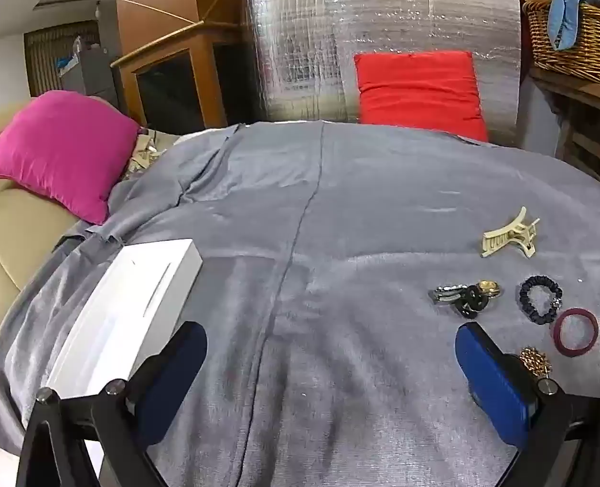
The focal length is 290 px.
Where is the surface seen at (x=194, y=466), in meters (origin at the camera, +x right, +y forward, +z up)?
(-0.093, 0.181, -0.185)

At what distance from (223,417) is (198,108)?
0.961 m

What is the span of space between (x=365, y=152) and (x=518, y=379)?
63.9 cm

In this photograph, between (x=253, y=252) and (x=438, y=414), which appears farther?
(x=253, y=252)

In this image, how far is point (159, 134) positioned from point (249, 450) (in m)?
0.944

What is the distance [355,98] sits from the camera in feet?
3.128

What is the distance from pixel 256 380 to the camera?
245 mm

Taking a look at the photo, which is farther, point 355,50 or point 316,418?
point 355,50

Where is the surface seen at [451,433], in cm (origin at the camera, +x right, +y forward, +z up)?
(11.3, 16.9, -14.9)

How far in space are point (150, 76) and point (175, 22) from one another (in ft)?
0.740

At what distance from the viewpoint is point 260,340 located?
0.927 ft

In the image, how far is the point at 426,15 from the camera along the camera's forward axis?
688mm

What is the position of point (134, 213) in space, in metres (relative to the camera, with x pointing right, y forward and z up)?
(-0.353, 0.551, 0.062)

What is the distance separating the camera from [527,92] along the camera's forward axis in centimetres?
73.9

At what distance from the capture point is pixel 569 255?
278 mm

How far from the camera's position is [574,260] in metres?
0.270

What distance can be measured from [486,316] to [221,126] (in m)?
0.955

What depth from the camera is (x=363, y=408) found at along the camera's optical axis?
207mm

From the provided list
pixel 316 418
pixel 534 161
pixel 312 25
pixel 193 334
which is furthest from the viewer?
pixel 312 25

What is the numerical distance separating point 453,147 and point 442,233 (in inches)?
15.15

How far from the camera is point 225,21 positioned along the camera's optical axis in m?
0.824

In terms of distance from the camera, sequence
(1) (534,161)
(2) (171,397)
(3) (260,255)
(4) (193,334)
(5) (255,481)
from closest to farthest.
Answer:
(2) (171,397), (4) (193,334), (5) (255,481), (3) (260,255), (1) (534,161)

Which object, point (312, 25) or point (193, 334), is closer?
point (193, 334)
